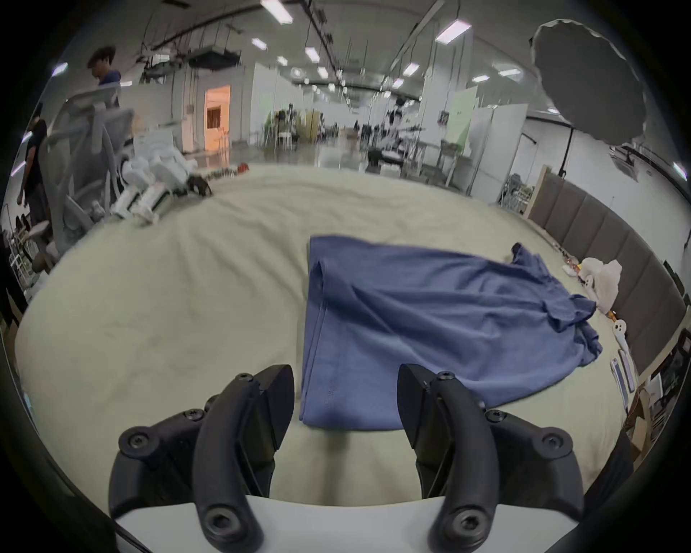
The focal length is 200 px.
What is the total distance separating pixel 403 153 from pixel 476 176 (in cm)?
155.3

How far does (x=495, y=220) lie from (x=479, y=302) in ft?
2.020

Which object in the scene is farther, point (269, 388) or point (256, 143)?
point (256, 143)

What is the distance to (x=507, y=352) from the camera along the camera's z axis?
193 millimetres

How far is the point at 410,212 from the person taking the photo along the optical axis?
50.6 centimetres

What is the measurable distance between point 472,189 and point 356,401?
381.1 centimetres

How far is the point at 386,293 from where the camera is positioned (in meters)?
0.246

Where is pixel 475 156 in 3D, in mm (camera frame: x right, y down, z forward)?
(2250, -2078, 2664)

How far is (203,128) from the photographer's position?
4.313m

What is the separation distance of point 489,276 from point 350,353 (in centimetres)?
29.7

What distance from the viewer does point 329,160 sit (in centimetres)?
372.7

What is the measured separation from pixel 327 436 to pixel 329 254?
235 mm

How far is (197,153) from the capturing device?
14.420 feet

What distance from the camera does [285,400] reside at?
93mm

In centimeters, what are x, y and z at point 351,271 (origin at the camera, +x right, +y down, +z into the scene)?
(0.7, -0.7, 27.6)

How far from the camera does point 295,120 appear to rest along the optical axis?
509.2cm

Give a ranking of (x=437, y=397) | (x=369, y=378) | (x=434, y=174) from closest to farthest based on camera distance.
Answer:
(x=437, y=397), (x=369, y=378), (x=434, y=174)

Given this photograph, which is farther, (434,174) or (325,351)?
(434,174)

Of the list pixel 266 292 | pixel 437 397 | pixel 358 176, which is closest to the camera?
pixel 437 397

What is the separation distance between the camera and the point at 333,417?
13.6 cm

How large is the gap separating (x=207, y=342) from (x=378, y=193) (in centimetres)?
58.8

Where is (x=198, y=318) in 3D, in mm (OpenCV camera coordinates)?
(-163, 47, 186)

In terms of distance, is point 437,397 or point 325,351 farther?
point 325,351
